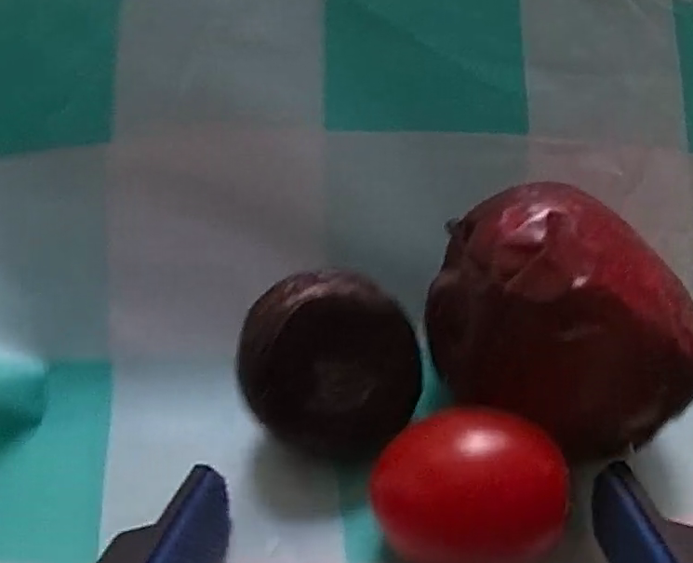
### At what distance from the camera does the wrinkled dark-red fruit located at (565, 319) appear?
roughly 10.1 centimetres

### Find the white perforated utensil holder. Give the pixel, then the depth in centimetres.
white perforated utensil holder not visible

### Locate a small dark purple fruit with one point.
(329, 361)

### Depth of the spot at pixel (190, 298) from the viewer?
roughly 14.3 centimetres

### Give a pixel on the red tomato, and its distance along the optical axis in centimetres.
(469, 493), 9.3 centimetres

